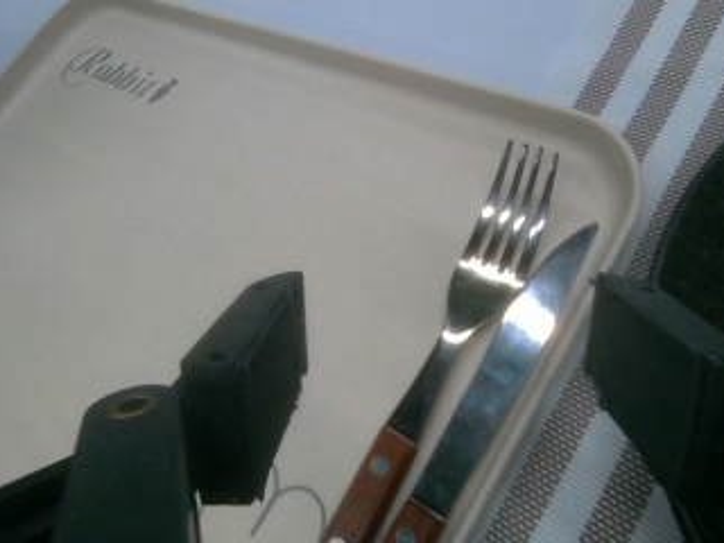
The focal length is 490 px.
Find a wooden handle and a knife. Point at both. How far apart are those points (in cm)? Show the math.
Wooden handle: at (374, 489), depth ≈ 15.2 cm
Knife: at (530, 317), depth ≈ 16.5 cm
Difference in the image plane ≈ 7.3 cm
Depth difference = 16.5 - 15.2 = 1.3 cm
Straight-line distance = √(difference in the image plane² + depth difference²) = √(7.3² + 1.3²) = 7.4 cm
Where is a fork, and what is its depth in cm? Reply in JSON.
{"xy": [489, 274], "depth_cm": 17.7}
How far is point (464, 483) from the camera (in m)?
0.150
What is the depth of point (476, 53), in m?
0.221
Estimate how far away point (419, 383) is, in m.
0.167
